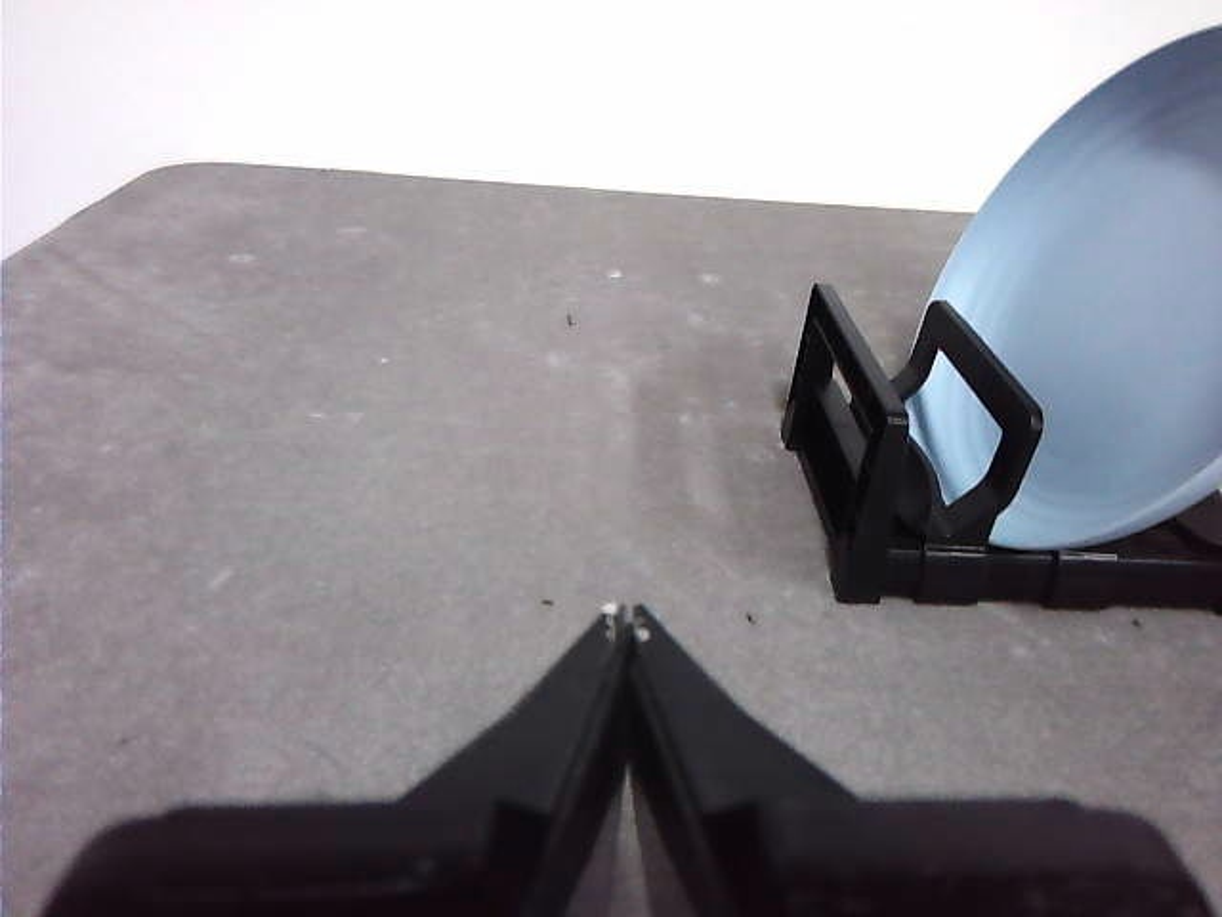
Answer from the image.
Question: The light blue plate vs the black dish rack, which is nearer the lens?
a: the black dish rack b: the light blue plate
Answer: a: the black dish rack

